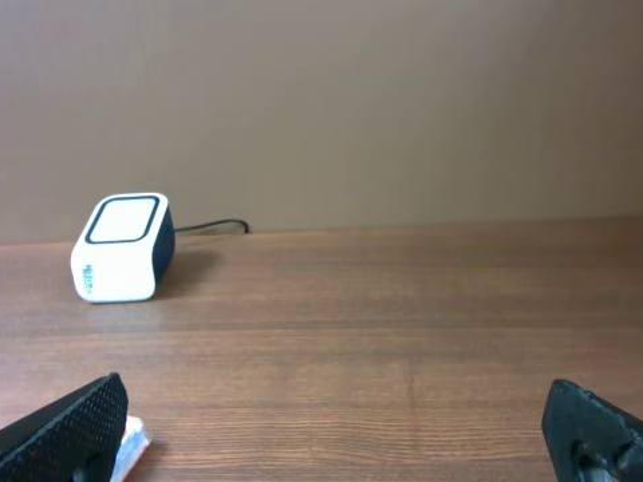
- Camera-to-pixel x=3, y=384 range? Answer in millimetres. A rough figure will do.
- 379 millimetres
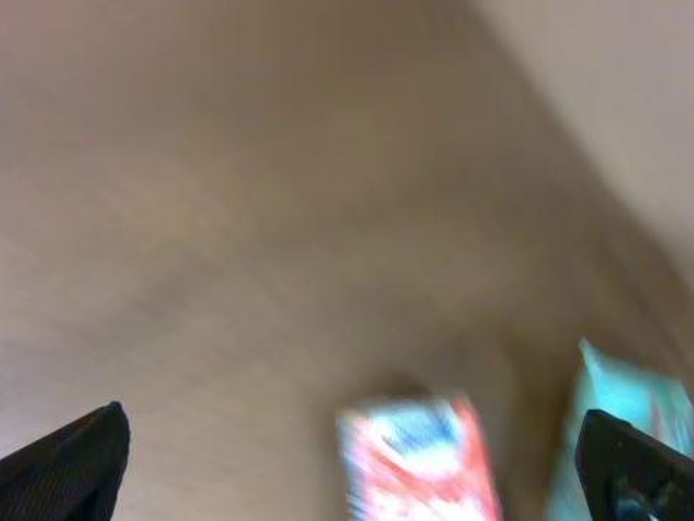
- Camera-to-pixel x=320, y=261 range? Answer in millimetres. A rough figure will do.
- 213 millimetres
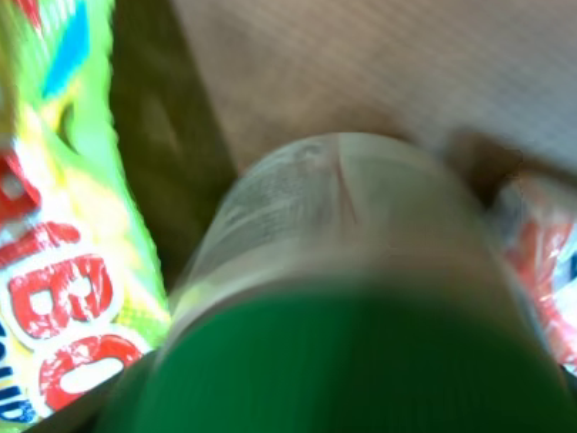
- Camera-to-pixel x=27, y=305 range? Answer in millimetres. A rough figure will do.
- 113 millimetres
